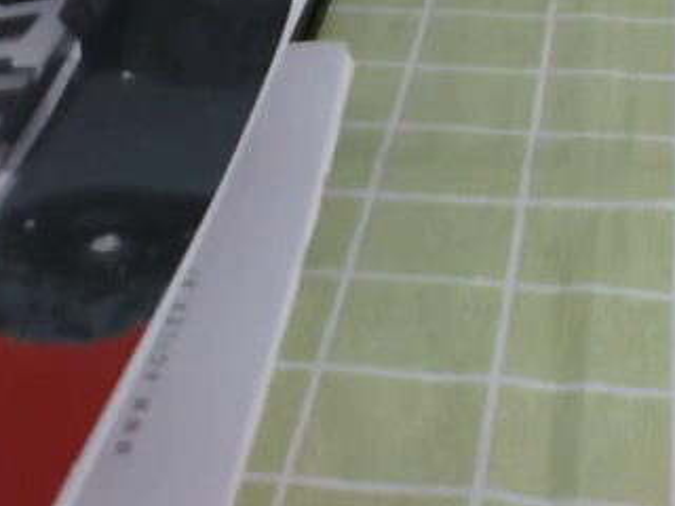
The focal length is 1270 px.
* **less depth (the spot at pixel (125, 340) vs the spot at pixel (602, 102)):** the spot at pixel (125, 340)
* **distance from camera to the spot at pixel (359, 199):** 15.1 in
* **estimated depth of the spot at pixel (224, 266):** 9.9 in
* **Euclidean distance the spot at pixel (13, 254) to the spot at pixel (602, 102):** 9.6 in
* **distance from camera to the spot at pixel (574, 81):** 16.6 in
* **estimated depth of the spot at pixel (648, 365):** 12.8 in
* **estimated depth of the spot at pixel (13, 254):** 8.6 in
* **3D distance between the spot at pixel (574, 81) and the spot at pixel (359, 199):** 3.6 in
